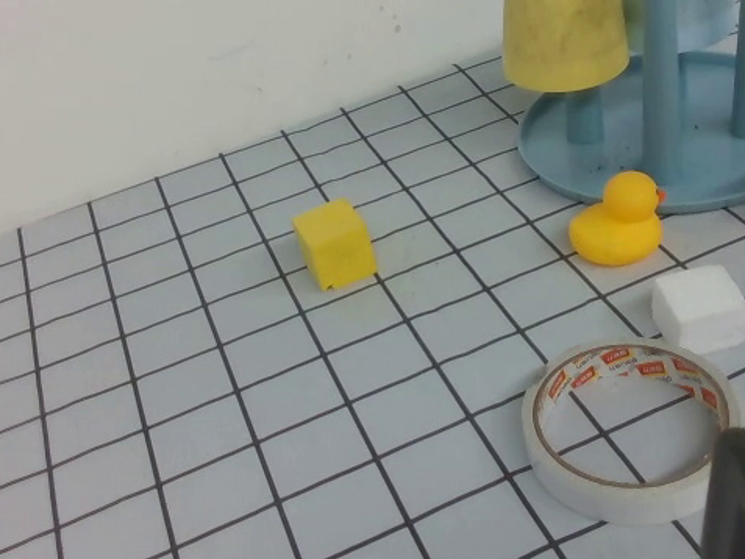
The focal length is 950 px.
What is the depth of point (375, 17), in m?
0.694
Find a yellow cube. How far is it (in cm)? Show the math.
Position in the image: (331, 230)
Edges: (321, 207), (351, 282)
Apparent size = sqrt((351 - 321)^2 + (282 - 207)^2) = 81 px
Physical size: about 4.7 cm
Depth = focal length * physical size / apparent size = 950 * 4.7 / 81 = 55.1 cm
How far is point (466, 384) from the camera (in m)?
0.465
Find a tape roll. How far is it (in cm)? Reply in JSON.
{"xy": [630, 361], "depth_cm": 44.7}
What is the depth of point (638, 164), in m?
0.589
